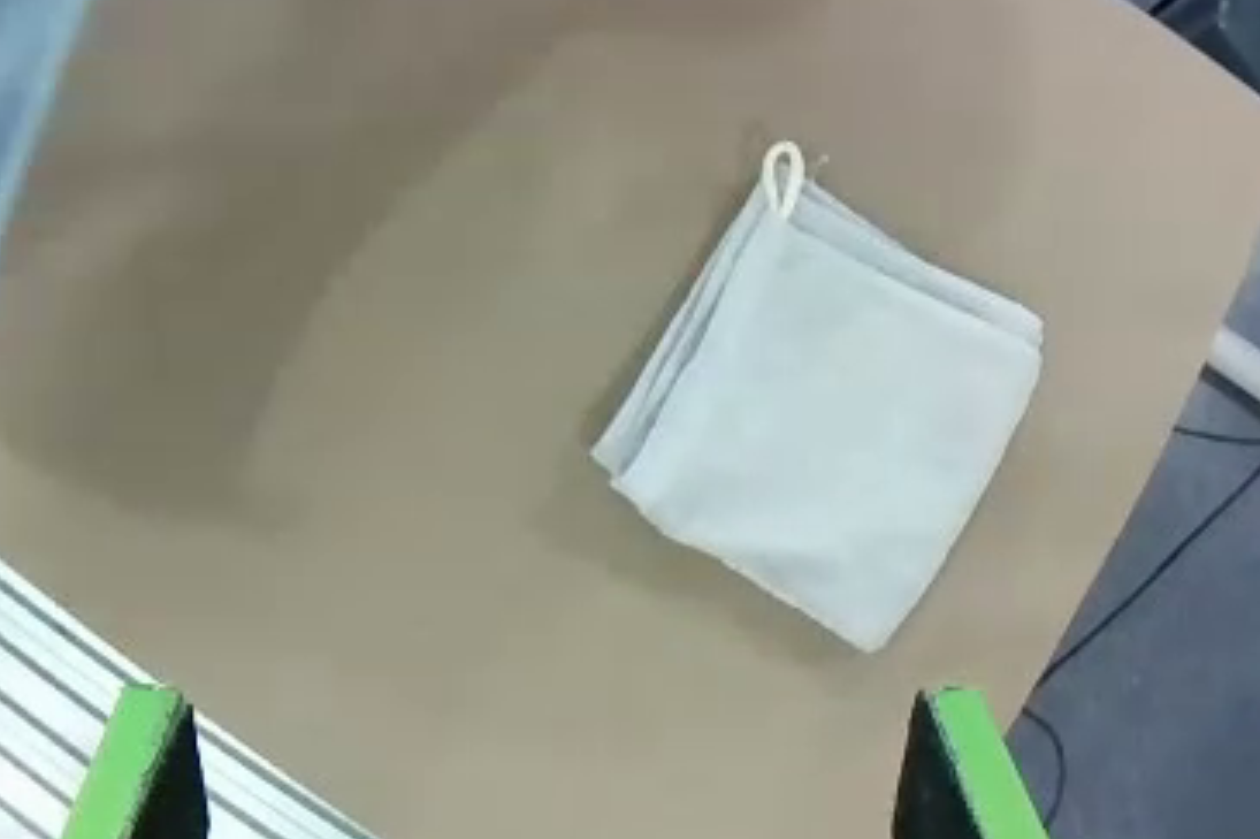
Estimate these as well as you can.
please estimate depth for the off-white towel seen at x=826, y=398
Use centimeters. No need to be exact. 59 cm
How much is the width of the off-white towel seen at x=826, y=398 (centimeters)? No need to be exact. 17 cm
